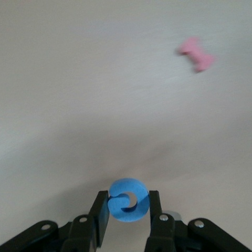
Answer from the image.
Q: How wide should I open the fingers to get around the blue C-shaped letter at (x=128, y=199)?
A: 3.0 cm.
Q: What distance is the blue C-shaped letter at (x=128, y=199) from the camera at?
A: 14.9 cm.
